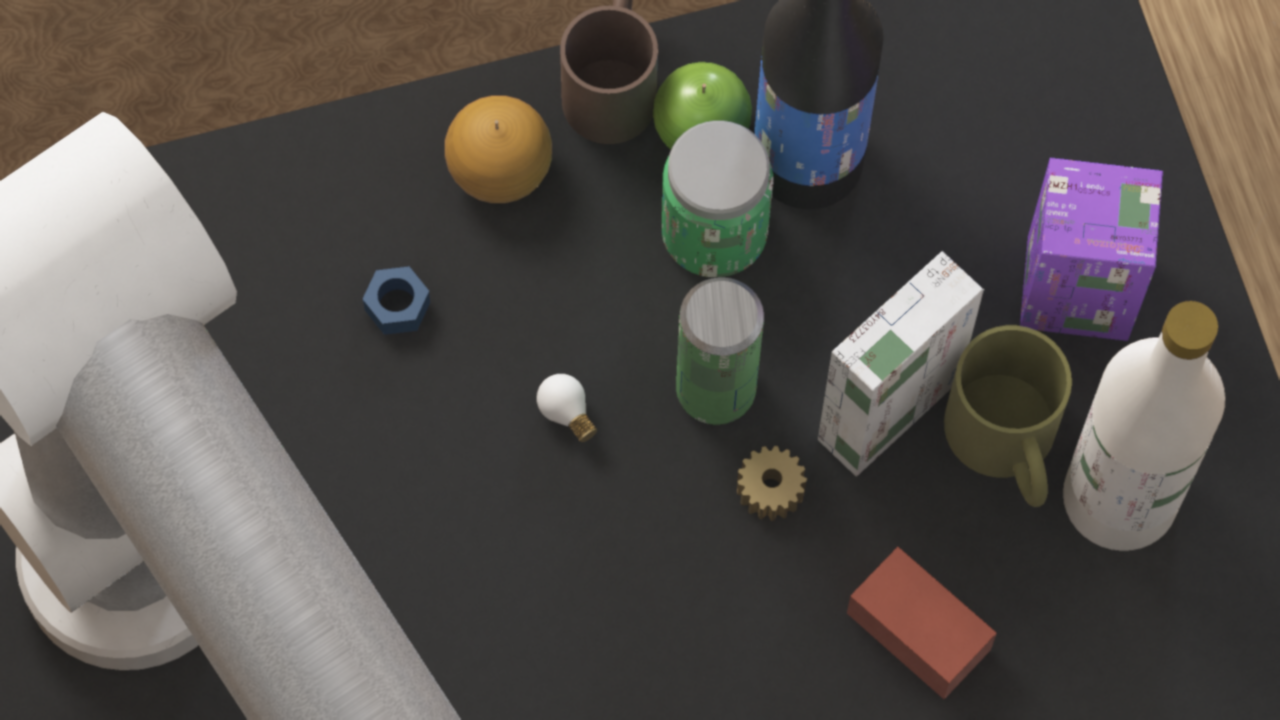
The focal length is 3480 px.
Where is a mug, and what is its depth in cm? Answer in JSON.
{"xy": [1008, 406], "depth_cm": 231.1}
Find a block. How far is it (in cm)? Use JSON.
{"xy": [921, 622], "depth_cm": 222.0}
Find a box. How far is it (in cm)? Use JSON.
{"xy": [1091, 249], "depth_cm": 221.7}
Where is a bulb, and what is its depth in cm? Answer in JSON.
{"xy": [565, 405], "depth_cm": 228.3}
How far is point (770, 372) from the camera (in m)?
2.32
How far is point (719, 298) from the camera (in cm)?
219.7
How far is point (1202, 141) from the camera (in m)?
3.27
